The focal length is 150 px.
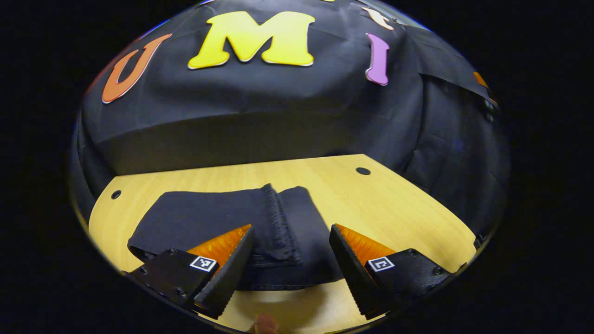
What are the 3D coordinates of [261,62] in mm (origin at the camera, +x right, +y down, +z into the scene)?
(-99, -341, 305)

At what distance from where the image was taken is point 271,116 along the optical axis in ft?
1.386

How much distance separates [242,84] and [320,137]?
0.330 metres

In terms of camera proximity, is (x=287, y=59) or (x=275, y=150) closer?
(x=287, y=59)

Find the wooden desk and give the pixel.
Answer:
[394,208]

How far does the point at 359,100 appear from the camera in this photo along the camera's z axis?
46.9 cm

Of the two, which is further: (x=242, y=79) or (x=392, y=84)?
(x=392, y=84)

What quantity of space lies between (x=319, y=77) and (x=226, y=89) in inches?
11.20

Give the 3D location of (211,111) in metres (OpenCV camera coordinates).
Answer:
(-0.240, -0.189, 0.344)

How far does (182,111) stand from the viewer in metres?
0.304

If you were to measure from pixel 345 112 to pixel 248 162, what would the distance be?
40.0 cm

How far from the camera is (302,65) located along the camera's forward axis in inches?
13.28

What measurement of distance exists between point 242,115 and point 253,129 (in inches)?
2.39

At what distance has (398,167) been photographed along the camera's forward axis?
76.4 cm

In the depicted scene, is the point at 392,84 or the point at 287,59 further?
the point at 392,84

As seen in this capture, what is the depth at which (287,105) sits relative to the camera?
1.362 feet

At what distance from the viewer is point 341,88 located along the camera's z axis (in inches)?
16.73

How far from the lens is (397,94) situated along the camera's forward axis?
0.473m
